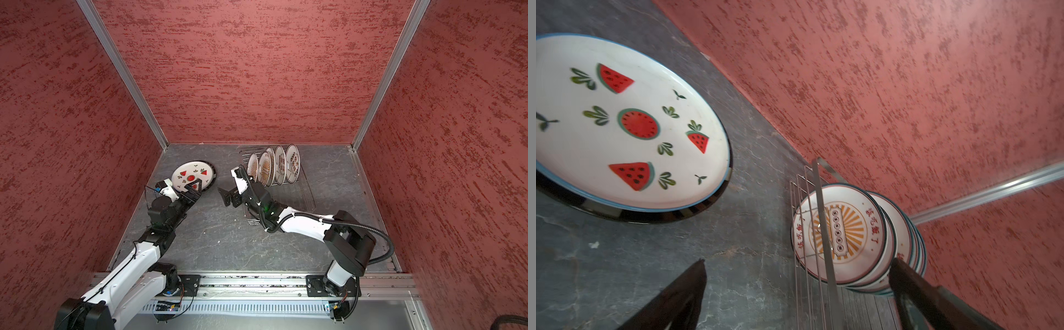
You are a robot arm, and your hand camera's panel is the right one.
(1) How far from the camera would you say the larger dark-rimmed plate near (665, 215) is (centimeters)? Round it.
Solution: 20 cm
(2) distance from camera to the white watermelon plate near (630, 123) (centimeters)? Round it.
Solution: 21 cm
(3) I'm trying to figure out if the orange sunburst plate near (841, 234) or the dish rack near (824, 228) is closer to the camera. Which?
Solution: The dish rack
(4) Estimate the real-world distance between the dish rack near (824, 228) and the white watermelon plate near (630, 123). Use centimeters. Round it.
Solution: 29 cm
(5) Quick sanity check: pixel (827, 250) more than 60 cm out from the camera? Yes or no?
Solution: No
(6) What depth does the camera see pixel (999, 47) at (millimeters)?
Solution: 414 mm
